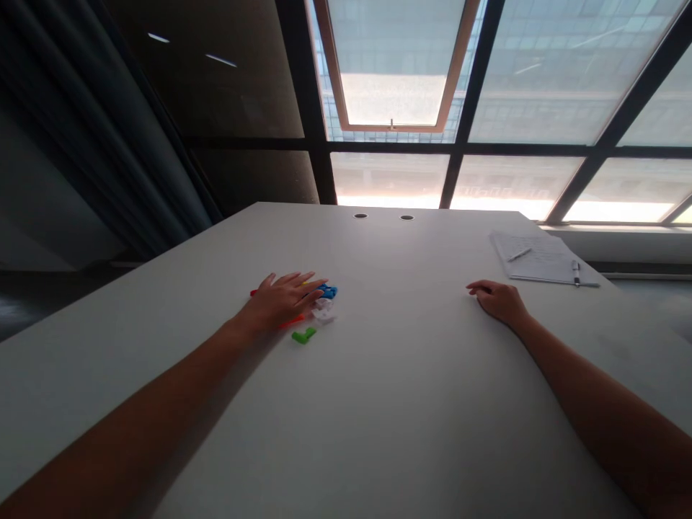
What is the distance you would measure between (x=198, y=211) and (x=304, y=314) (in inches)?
66.64

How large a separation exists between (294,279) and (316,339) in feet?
0.521

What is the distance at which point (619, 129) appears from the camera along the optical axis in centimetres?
95.9

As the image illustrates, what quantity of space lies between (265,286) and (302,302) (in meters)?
0.093

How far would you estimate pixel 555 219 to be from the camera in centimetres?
144.7

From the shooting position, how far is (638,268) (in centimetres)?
148.3

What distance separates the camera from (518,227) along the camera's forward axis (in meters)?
0.751

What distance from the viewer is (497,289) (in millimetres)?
403

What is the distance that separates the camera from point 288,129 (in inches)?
52.47

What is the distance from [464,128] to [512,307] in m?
1.347

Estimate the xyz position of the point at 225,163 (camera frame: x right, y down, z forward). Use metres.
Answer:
(-0.749, -0.823, 1.611)

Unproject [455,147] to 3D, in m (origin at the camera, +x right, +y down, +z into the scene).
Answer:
(0.621, -0.847, 1.182)

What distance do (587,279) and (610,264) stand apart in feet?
6.376

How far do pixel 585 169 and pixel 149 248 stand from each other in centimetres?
321.4

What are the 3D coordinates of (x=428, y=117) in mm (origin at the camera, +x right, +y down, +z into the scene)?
(565, -1287, 1447)

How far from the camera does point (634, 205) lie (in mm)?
1313

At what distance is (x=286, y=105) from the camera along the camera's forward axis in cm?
125.1

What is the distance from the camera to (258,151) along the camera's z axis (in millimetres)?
1515
